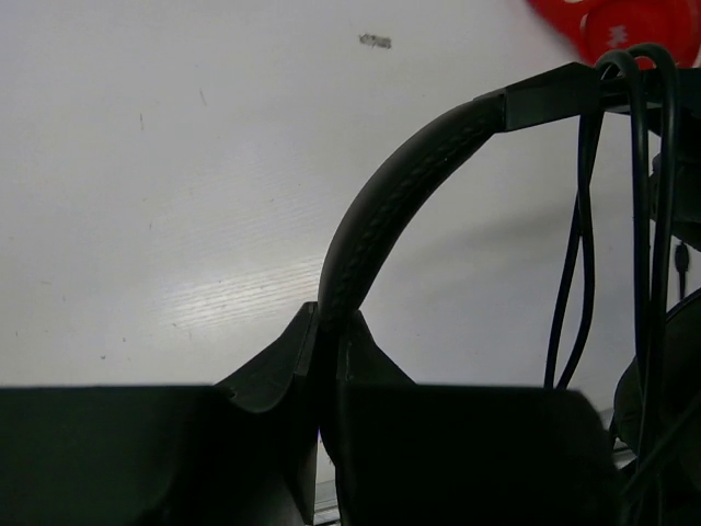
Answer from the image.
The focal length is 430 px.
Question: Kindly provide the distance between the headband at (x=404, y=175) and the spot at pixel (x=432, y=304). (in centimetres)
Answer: 29.5 cm

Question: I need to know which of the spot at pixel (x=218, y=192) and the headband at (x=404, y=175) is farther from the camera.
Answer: the spot at pixel (x=218, y=192)

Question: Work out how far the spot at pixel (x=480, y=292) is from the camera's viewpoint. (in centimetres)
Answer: 38.9 cm

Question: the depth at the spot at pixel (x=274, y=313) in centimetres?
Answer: 39.8 cm

